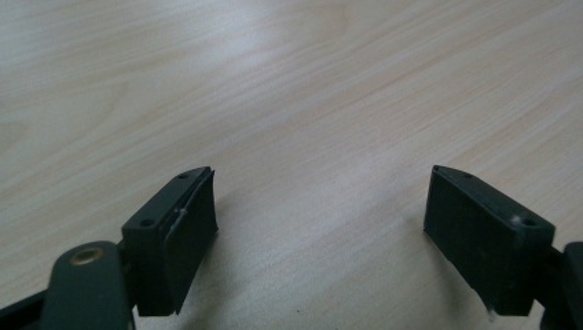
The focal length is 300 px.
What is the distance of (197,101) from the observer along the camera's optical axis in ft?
0.450

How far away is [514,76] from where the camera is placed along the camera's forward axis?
14.8 centimetres

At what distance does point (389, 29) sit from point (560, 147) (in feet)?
0.323

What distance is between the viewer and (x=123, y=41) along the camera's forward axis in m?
0.156

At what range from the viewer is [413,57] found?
0.154m

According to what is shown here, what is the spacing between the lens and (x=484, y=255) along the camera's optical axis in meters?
0.071

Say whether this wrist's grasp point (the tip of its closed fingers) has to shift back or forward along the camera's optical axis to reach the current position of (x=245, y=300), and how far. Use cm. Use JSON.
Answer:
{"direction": "back", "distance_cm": 1.8}

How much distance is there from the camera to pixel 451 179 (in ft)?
0.272

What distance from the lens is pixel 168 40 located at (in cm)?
15.7

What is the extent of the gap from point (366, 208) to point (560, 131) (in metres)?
0.098

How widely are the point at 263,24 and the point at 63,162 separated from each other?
118 mm

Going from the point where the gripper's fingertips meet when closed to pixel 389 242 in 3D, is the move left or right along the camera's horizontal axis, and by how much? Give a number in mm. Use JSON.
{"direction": "right", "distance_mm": 25}

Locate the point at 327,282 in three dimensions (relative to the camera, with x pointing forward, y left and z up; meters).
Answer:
(0.098, -0.012, -0.039)

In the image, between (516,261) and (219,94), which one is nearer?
(516,261)

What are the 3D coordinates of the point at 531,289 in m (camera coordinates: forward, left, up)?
(0.065, -0.053, -0.027)

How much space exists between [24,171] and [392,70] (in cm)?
16.6

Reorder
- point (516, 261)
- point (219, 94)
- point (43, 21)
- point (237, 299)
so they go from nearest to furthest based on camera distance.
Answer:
point (516, 261) < point (237, 299) < point (219, 94) < point (43, 21)

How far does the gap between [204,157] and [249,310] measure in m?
0.061

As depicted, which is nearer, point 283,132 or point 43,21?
point 283,132

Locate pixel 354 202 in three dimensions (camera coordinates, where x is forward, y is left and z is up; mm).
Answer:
(114, -24, -14)

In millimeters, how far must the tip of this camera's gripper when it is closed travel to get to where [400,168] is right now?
36

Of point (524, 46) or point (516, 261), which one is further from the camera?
point (524, 46)

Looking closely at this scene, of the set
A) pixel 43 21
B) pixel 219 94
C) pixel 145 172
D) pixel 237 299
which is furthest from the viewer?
pixel 43 21

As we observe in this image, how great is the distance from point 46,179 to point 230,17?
4.73 inches

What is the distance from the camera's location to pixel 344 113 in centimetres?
13.5

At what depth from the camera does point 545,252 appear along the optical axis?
0.062 metres

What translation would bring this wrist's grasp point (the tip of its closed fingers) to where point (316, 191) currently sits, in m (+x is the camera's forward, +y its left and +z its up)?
(0.002, 0.000, -0.003)
